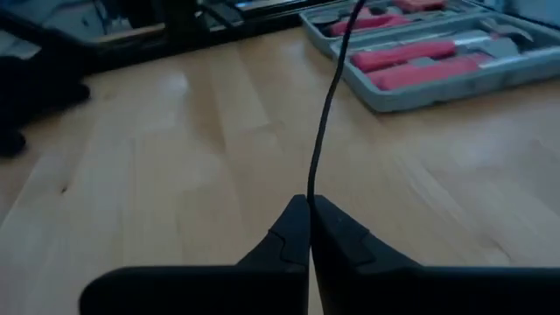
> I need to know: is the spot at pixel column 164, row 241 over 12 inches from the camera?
No.
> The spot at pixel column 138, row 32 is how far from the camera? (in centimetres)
44.7 centimetres.
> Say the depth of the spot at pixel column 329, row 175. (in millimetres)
206 millimetres.
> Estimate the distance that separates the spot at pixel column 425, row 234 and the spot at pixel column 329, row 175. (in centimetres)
7.2 centimetres.
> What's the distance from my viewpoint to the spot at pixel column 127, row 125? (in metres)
0.291 metres.
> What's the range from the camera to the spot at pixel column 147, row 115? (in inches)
11.8 inches.
